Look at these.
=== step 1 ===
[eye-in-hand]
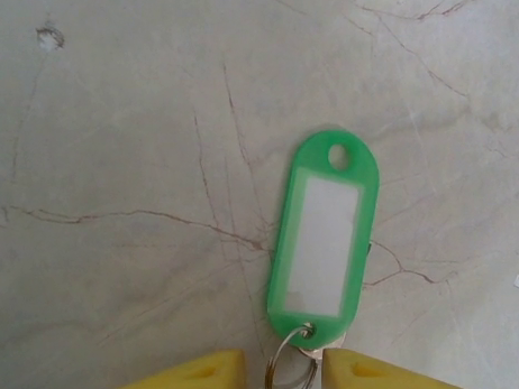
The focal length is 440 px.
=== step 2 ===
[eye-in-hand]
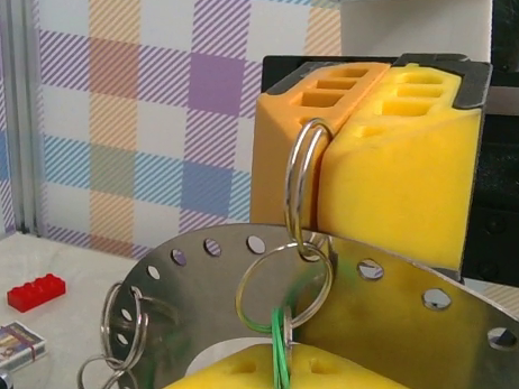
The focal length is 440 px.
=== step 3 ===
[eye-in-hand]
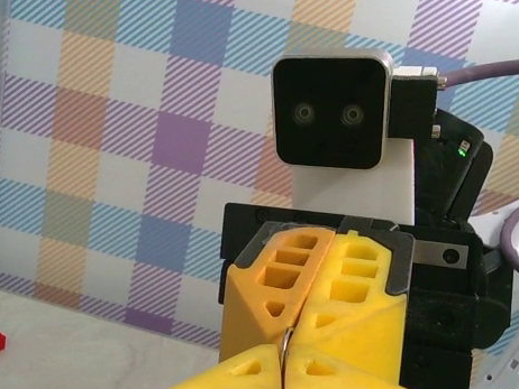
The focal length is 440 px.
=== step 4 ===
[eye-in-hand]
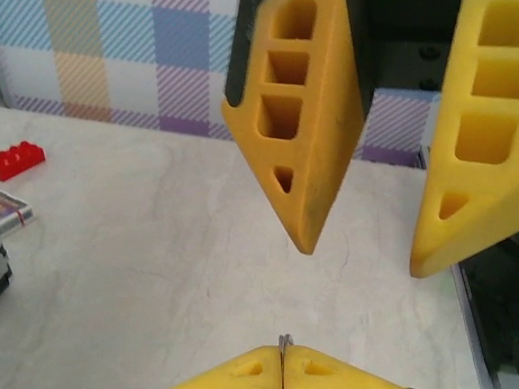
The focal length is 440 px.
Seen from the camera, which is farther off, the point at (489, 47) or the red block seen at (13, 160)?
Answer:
the red block seen at (13, 160)
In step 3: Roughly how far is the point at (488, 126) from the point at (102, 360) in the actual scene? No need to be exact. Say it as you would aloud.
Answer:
sixty-five centimetres
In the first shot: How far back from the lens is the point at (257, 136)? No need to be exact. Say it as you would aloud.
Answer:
nine centimetres
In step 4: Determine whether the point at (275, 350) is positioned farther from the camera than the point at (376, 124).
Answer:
nope
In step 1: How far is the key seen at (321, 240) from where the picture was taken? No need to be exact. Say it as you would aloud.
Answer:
ten centimetres
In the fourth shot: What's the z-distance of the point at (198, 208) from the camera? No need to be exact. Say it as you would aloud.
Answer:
fifty-three centimetres
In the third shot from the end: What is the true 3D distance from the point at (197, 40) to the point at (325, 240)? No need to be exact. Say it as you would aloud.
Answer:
sixty-eight centimetres
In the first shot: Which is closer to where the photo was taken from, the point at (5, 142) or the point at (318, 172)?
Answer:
the point at (5, 142)
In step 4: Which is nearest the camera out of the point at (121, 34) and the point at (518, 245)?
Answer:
the point at (518, 245)
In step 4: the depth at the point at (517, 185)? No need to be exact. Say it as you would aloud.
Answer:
eight centimetres
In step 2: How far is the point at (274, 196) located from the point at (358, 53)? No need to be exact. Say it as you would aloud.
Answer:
nine centimetres
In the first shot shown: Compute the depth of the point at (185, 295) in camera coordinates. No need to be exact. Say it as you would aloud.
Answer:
nine centimetres
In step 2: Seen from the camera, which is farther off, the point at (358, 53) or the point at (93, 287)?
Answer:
the point at (93, 287)
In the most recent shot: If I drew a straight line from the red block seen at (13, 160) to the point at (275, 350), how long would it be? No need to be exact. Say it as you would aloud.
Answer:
fifty-seven centimetres
